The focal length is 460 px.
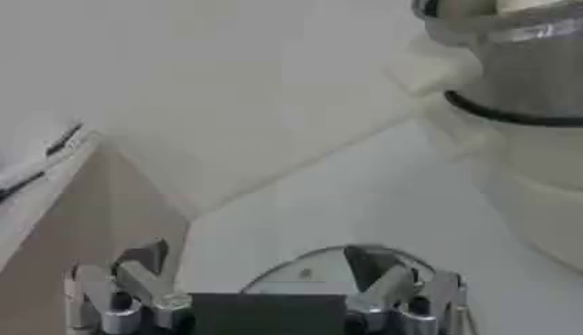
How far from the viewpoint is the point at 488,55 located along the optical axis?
28.8 centimetres

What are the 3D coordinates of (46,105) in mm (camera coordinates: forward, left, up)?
(670, 386, 98)

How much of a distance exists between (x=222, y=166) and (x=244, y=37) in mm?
208

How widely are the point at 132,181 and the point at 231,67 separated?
254 mm

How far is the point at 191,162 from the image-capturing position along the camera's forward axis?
28.33 inches

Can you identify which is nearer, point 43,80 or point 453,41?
point 453,41

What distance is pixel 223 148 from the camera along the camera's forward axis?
711 mm

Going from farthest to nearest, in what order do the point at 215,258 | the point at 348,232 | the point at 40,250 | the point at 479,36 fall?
the point at 40,250 > the point at 215,258 > the point at 348,232 > the point at 479,36

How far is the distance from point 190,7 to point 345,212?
353 millimetres

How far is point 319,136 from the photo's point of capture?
70.8cm

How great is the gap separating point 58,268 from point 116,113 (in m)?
0.33

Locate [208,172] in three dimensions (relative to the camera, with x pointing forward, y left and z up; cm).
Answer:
(72.7, 13.6, -0.8)

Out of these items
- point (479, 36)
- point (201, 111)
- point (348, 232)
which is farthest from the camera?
point (201, 111)

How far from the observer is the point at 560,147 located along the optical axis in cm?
29.6

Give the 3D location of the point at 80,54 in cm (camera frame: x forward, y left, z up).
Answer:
(64.1, 31.6, 17.0)

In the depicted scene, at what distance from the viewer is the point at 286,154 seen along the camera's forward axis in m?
0.72

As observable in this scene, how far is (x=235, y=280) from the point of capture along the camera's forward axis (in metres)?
0.56

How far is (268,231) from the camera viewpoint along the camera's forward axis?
2.027 feet

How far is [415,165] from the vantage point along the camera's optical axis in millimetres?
592

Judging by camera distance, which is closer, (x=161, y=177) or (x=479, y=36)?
(x=479, y=36)

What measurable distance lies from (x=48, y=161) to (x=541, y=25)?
0.61 meters

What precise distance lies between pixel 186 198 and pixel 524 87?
566 mm

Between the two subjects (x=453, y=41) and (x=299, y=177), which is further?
(x=299, y=177)
